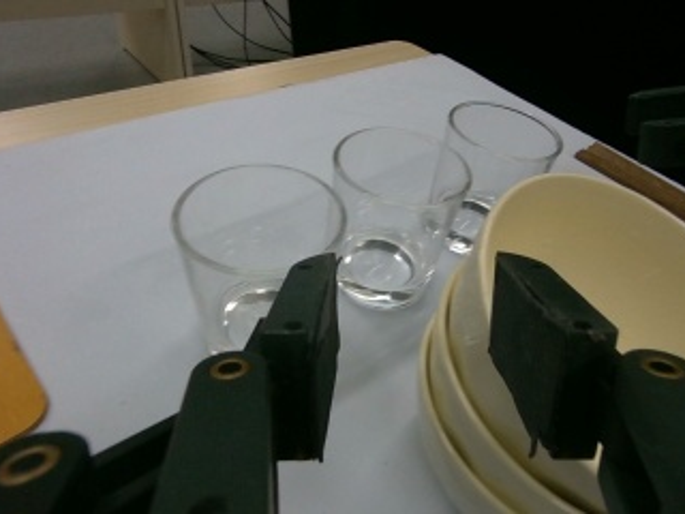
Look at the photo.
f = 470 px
> How far away from the viewer does the surface at x=255, y=31 sit in cm? Leave out the unit.
221.0
> How far away from the viewer does the surface at x=165, y=191 sit in cm? Leave out the unit.
34.3
> How far away from the viewer does the surface at x=86, y=296 sit in cm? Leave out the unit.
27.0
> How far away from the viewer does the surface at x=416, y=444 sit in cm? Leave out the unit.
22.3
> How far away from the viewer does the surface at x=512, y=493 sit in cm? Leave out the unit.
13.7
> How far away from the viewer does the surface at x=626, y=273 sit in cm? Leave out the unit.
19.4
> distance from camera to the surface at x=527, y=206 in cm? Leave out the unit.
17.2
